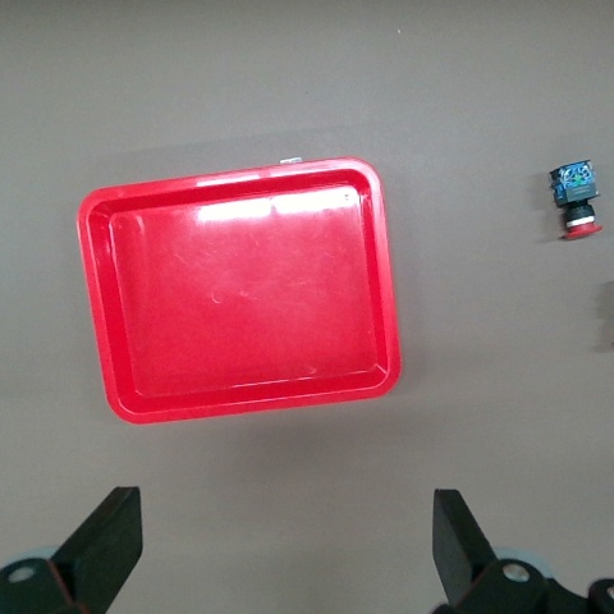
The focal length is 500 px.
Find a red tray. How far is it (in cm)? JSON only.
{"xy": [241, 287], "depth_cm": 57.2}
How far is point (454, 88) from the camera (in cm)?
54.1
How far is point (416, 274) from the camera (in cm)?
57.1
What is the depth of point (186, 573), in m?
0.628
